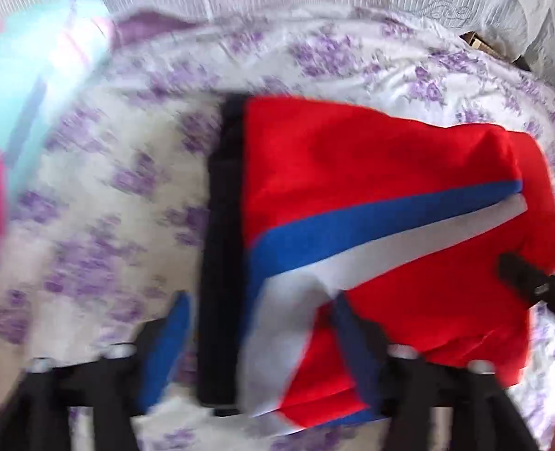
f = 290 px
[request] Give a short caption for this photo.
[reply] Robot grippers near a folded red garment
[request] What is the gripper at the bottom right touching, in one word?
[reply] Clothing
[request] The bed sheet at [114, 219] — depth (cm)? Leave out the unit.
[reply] 19.1
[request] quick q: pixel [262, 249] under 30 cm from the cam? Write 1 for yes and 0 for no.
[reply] 1
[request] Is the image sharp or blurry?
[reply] Somewhat blurry
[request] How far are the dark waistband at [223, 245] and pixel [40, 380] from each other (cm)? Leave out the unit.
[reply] 12.2
